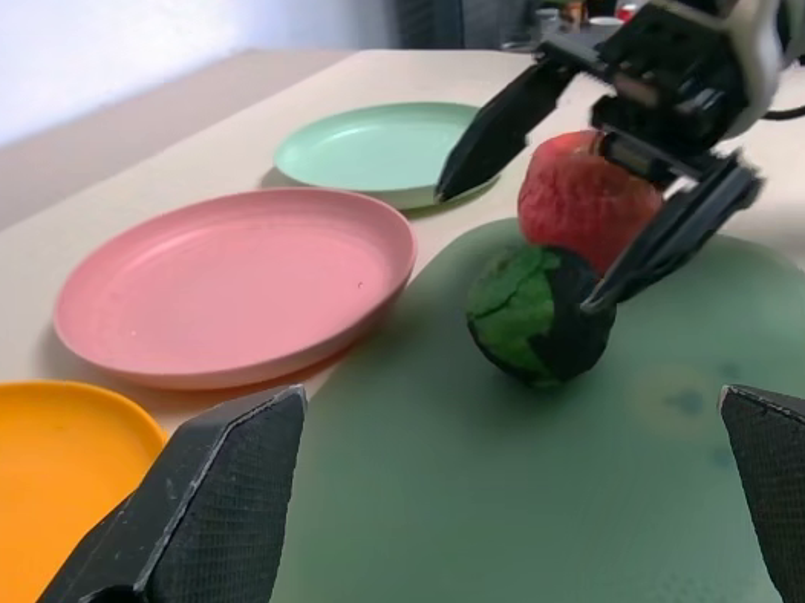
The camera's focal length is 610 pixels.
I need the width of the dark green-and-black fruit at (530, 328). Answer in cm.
4.9 centimetres
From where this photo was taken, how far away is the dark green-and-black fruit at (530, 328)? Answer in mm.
225 millimetres
